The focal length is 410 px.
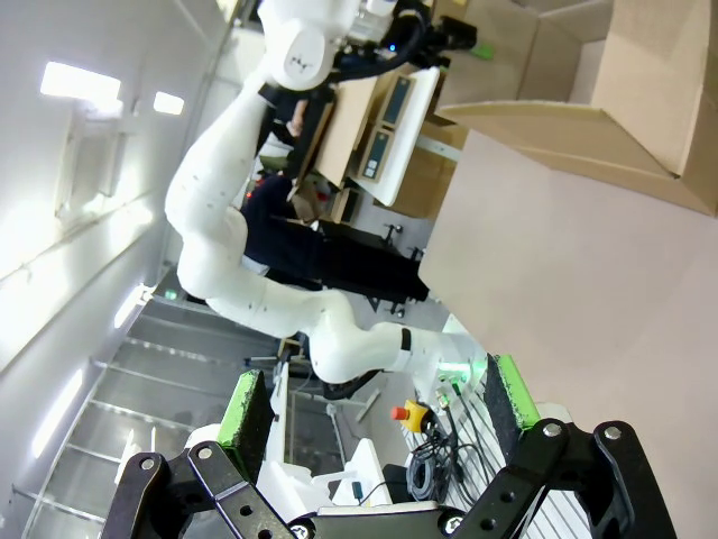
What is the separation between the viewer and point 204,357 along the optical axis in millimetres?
4330

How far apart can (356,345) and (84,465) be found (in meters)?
2.969

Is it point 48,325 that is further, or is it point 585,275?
point 48,325

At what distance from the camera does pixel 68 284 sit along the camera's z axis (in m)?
2.556

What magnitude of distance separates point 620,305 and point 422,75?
4.702ft

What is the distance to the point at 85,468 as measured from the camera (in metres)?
2.412

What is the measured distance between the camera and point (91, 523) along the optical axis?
6.651 feet

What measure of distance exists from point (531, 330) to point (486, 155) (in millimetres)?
434

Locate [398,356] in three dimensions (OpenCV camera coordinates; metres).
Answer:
(0.087, 0.175, 0.894)

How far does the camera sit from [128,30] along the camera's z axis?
246.0 centimetres

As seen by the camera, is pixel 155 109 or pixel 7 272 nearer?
pixel 7 272

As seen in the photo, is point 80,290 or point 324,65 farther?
point 80,290

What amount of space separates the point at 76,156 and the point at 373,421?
2.965 metres

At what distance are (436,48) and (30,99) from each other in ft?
7.251

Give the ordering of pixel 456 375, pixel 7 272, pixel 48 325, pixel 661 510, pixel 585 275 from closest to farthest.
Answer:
1. pixel 661 510
2. pixel 585 275
3. pixel 456 375
4. pixel 7 272
5. pixel 48 325

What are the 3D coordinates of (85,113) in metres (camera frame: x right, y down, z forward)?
(-1.887, -1.126, 2.227)

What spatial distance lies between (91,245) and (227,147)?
9.962 feet

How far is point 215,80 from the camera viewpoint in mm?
5194

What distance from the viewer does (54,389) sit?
251.8 centimetres

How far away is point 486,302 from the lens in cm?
73.6

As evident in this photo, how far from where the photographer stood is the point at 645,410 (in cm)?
36.7

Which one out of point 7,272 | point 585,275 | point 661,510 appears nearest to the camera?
point 661,510

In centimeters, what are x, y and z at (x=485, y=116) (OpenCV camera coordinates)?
(16.4, -21.0, 49.0)
